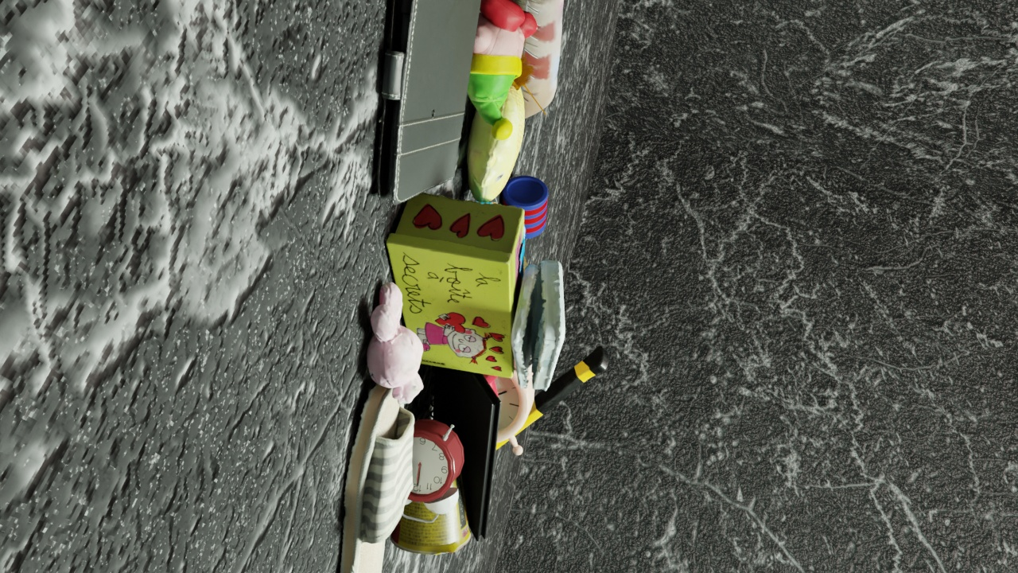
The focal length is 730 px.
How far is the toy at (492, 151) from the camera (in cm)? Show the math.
Edge pixels: (514, 84), (491, 202)
Actual size ≈ 15.1 cm
Size in pixels = sqrt((514 - 491)^2 + (202 - 84)^2) = 120 px
Depth = focal length * actual size / size in pixels = 730 * 15.1 / 120 = 91.9 cm
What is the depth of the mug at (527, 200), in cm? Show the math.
Edge pixels: (526, 175), (526, 238)
Actual size ≈ 10.6 cm
Size in pixels = 238 - 175 = 63 px
Depth = focal length * actual size / size in pixels = 730 * 10.6 / 63 = 122.8 cm
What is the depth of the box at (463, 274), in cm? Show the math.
Edge pixels: (455, 199), (455, 369)
Actual size ≈ 17.7 cm
Size in pixels = 369 - 199 = 170 px
Depth = focal length * actual size / size in pixels = 730 * 17.7 / 170 = 76.0 cm
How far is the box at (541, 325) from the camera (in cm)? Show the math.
Edge pixels: (540, 261), (539, 390)
Actual size ≈ 14.2 cm
Size in pixels = sqrt((540 - 539)^2 + (390 - 261)^2) = 129 px
Depth = focal length * actual size / size in pixels = 730 * 14.2 / 129 = 80.4 cm
